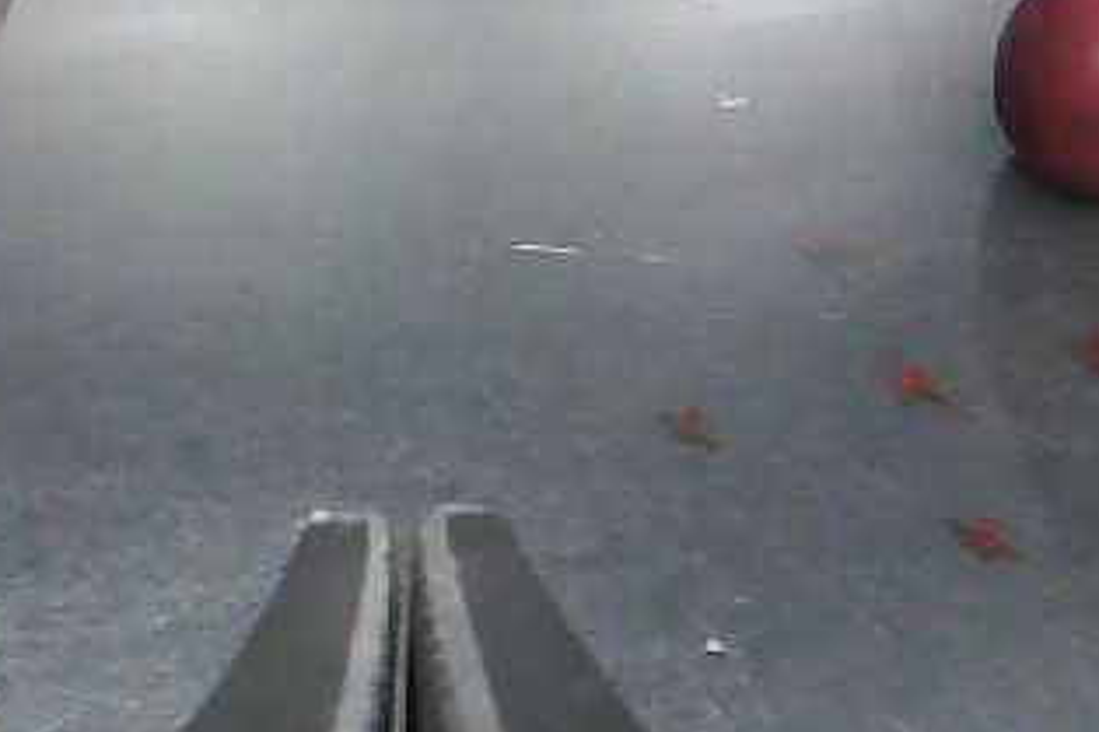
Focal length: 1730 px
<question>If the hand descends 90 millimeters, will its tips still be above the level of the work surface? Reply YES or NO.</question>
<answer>YES</answer>
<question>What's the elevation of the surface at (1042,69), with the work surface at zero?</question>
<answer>roughly 46 millimeters</answer>
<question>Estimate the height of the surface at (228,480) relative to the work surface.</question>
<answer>roughly 0 millimeters</answer>
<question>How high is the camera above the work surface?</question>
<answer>roughly 320 millimeters</answer>
